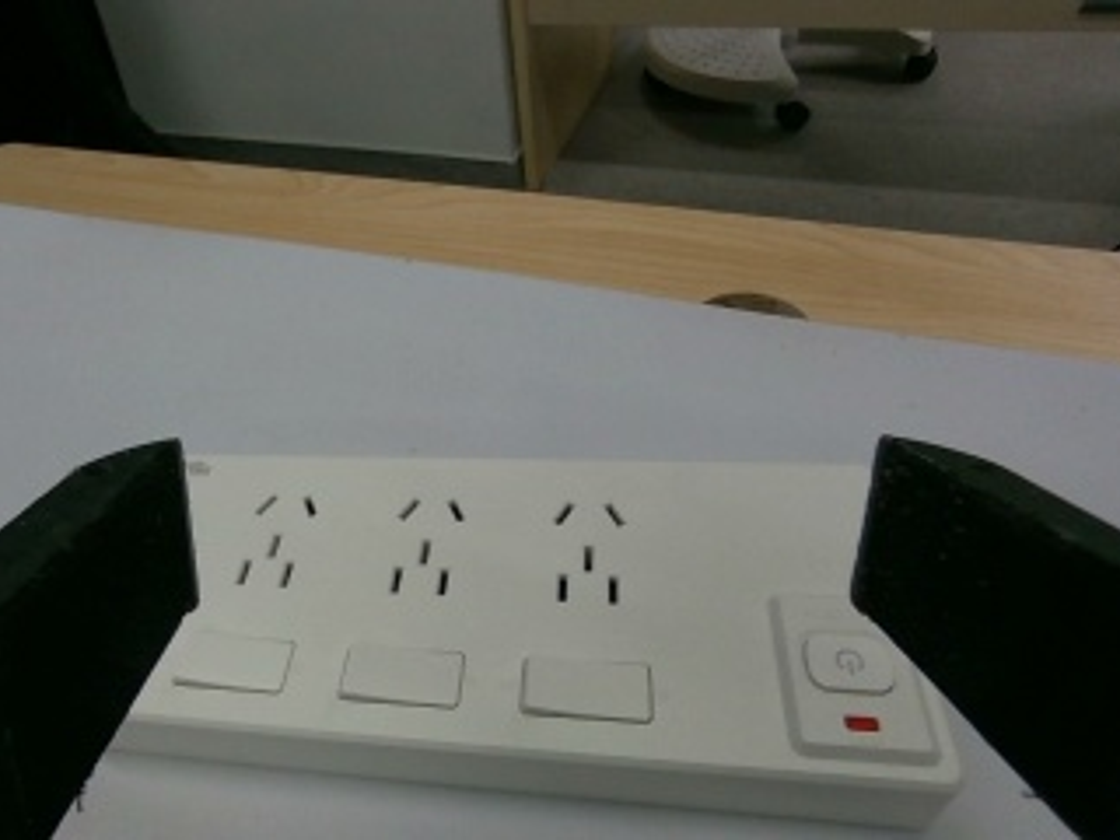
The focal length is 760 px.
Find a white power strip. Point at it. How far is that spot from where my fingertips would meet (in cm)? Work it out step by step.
Where the fingertips would meet: pixel (516, 478), depth ≈ 11.2 cm
White power strip: pixel (537, 645), depth ≈ 18.3 cm
Forward = object depth - fingertip depth = 18.3 - 11.2 = 7.1 cm
Right of the fingertips ≈ 1.1 cm
Down from the fingertips ≈ 4.6 cm
Total distance = √(forward² + right² + down²) = √(7.1² + 1.1² + 4.6²) = 8.5 cm
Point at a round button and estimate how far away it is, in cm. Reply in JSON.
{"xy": [848, 663], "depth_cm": 16.8}
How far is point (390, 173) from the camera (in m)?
1.477
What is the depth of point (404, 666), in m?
0.183
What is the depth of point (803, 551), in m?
0.190
